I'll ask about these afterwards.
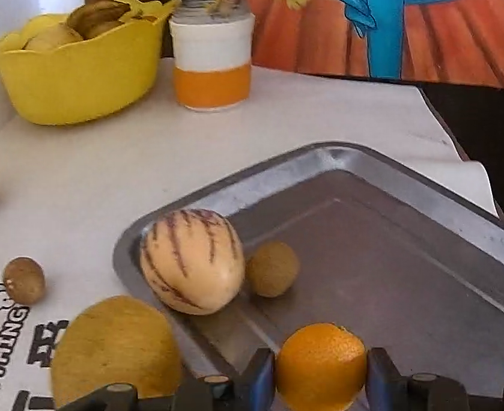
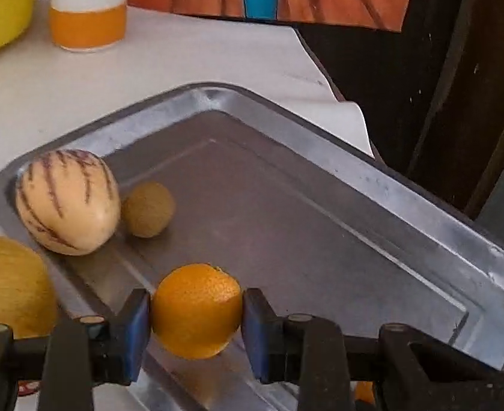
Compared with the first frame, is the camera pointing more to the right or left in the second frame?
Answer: right
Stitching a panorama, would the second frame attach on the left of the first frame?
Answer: no
